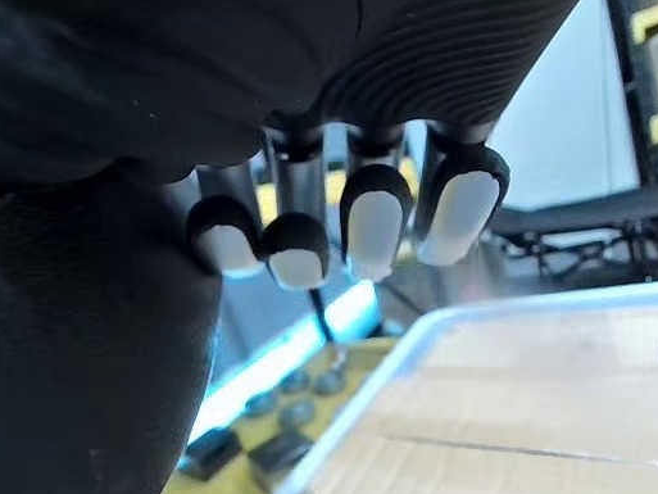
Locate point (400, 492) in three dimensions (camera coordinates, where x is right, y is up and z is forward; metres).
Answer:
(0.038, -0.128, 0.196)

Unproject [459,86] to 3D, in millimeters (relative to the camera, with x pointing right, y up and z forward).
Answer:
(23, 28, 72)

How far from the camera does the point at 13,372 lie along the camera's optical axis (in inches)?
2.62

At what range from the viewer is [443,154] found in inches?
3.72

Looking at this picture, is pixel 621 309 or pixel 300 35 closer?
pixel 300 35

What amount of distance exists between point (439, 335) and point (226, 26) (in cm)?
36.8

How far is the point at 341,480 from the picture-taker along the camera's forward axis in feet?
0.71

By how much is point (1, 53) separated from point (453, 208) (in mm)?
90

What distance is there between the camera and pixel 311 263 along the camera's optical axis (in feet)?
0.35

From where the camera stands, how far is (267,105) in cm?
6.4

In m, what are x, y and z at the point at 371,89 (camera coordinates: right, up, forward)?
(0.008, 0.029, 0.074)

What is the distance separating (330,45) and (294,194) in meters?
0.05

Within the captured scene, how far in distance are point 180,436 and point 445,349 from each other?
0.937 ft

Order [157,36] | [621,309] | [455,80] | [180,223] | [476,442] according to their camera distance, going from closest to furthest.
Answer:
[157,36] → [455,80] → [180,223] → [476,442] → [621,309]

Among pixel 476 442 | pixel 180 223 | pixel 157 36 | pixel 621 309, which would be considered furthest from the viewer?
pixel 621 309

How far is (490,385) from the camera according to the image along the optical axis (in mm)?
263

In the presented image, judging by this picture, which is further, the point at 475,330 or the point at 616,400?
the point at 475,330

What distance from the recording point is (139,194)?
8.8 cm

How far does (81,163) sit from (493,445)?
0.23 metres

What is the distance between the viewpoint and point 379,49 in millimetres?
64

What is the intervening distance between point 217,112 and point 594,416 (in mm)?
239

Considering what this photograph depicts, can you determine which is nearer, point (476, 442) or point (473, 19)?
point (473, 19)

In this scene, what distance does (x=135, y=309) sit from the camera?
0.09 meters
